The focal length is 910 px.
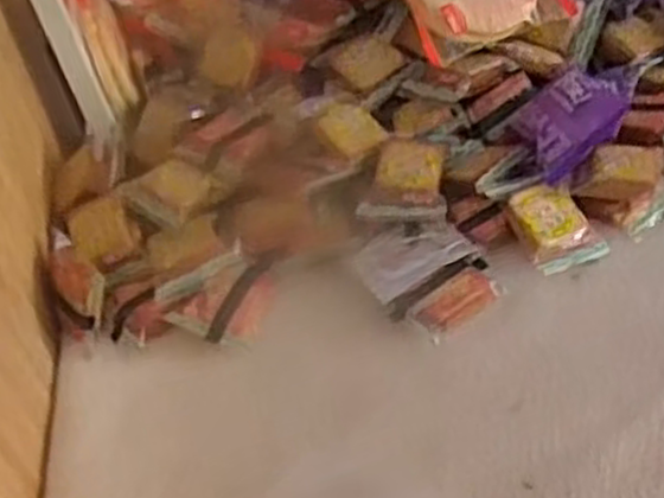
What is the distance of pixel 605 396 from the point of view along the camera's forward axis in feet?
1.457

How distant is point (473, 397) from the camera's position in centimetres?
45.5

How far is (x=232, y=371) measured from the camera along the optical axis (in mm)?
499

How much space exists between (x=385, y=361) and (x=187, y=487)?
11.8 centimetres

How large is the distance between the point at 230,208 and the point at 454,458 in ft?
0.706

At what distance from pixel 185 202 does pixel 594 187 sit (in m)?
0.238

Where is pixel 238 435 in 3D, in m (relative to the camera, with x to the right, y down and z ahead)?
(-0.047, 0.095, 0.466)

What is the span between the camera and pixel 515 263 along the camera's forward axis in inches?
20.36

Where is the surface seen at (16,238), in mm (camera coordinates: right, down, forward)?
(-167, -3, 525)

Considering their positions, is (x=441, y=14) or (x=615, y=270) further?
(x=441, y=14)

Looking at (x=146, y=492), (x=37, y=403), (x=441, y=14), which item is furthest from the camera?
(x=441, y=14)

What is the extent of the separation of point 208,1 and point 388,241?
0.702 feet

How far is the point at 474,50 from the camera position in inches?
23.02

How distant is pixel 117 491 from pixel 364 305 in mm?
160

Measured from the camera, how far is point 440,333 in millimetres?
485

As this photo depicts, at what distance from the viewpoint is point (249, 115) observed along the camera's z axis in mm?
599

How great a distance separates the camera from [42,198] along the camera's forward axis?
57.8 centimetres

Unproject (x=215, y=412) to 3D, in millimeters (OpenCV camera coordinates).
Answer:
(-60, 85, 480)

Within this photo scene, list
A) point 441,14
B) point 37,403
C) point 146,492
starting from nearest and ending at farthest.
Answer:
1. point 146,492
2. point 37,403
3. point 441,14

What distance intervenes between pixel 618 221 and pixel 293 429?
0.736 ft

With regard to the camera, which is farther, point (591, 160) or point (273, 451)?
point (591, 160)

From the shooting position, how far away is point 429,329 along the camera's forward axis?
48.8 cm

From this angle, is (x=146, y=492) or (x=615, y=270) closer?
(x=146, y=492)
